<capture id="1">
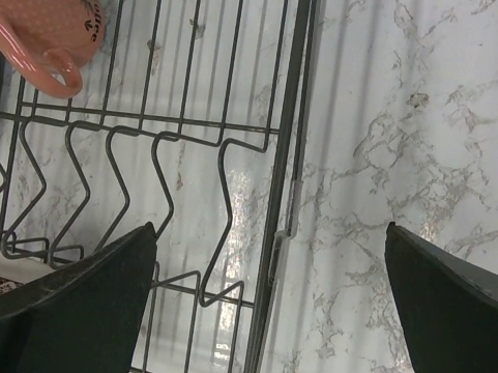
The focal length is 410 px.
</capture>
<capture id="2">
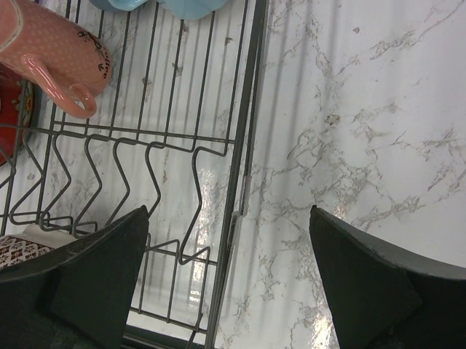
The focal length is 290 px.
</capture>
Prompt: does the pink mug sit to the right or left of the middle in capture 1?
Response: left

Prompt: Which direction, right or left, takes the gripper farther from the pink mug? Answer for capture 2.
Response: right

